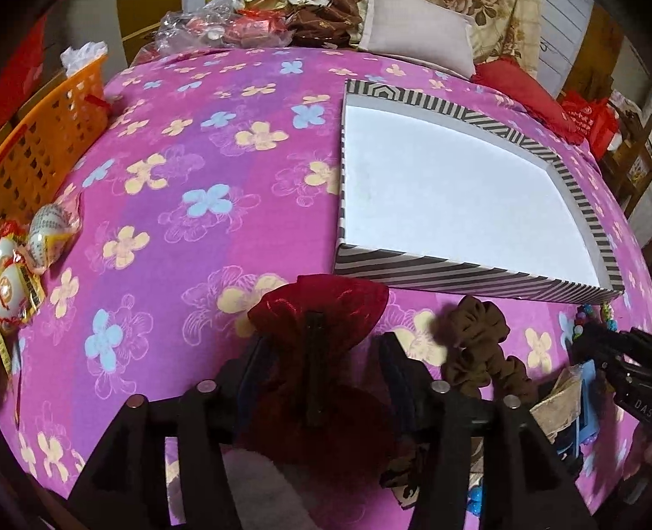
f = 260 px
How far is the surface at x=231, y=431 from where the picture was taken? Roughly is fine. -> 2 in
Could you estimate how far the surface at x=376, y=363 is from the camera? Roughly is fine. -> 5 in
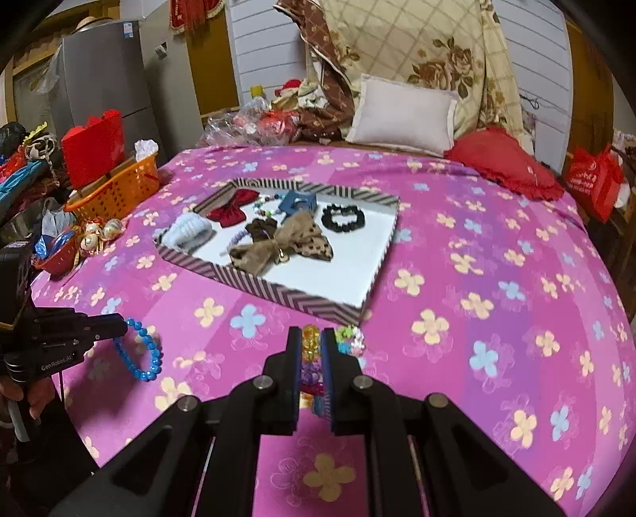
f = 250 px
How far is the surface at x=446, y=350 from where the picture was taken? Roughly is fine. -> 8 in
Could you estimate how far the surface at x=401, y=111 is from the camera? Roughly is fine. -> 28 in
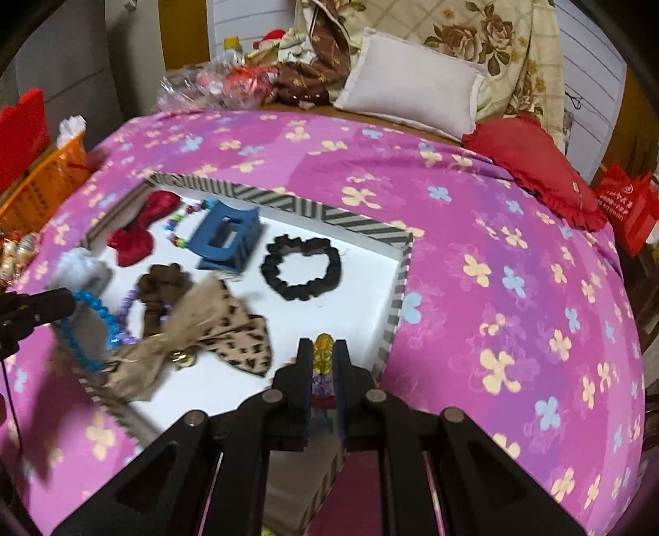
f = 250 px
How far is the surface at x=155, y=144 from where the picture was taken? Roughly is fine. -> 16 in
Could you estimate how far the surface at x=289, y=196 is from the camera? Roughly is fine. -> 9 in
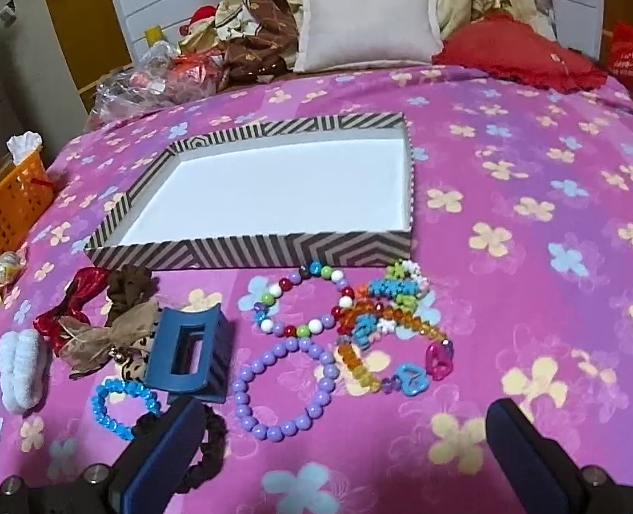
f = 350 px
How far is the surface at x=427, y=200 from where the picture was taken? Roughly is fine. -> 12 in
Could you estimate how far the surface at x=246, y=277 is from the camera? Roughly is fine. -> 11 in
